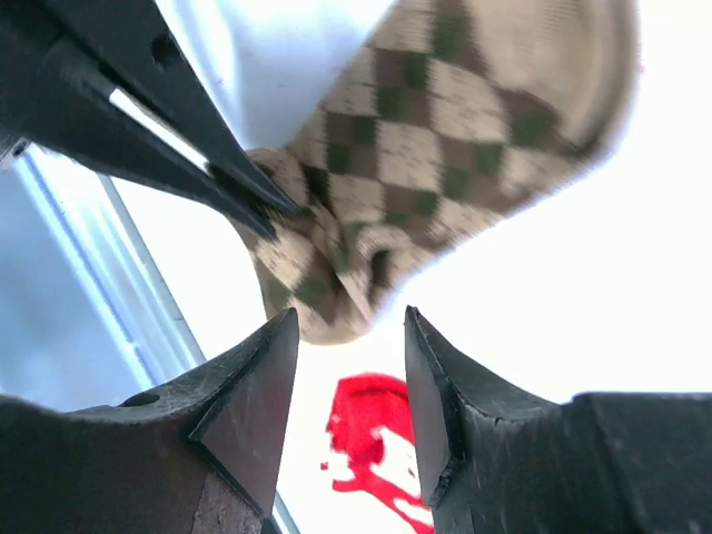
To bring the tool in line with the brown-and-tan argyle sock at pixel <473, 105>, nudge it right.
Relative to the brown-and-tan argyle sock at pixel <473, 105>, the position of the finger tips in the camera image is lower.
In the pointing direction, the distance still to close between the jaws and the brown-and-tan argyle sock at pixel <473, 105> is 4.9 centimeters.
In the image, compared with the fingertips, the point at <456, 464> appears lower.
